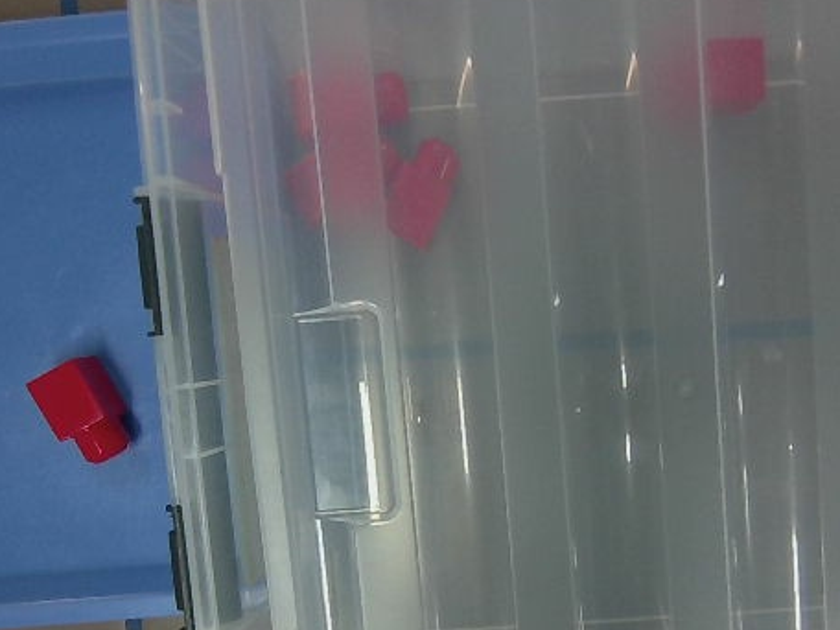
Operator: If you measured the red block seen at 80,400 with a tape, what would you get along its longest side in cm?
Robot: 5.7 centimeters
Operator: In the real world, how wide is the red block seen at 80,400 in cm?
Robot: 3.9 centimeters
